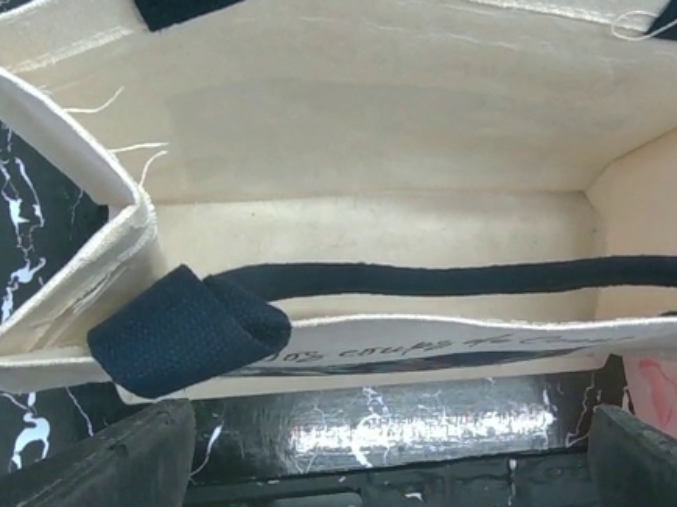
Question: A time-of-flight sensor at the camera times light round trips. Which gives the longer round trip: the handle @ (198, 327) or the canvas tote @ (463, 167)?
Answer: the canvas tote

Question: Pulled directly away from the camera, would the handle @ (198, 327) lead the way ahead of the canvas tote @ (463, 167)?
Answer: no

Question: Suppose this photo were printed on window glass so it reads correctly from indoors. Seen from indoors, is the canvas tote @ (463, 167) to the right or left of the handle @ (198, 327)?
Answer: right

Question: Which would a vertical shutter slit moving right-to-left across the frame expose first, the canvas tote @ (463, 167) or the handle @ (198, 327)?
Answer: the canvas tote

